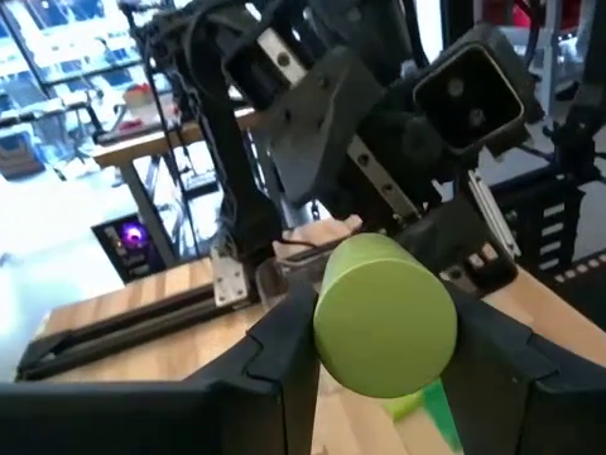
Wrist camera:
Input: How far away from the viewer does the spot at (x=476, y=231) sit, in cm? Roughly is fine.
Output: Around 19 centimetres.
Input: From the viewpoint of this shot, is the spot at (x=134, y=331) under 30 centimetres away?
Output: no
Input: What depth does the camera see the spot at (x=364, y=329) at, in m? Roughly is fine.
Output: That's 0.08 metres.
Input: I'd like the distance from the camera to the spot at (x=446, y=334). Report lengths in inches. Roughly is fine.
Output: Roughly 3 inches from the viewpoint.
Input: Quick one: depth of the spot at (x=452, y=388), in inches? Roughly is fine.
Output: Looks like 3 inches.
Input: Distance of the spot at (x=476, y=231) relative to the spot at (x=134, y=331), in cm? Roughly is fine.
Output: 60 centimetres or so.
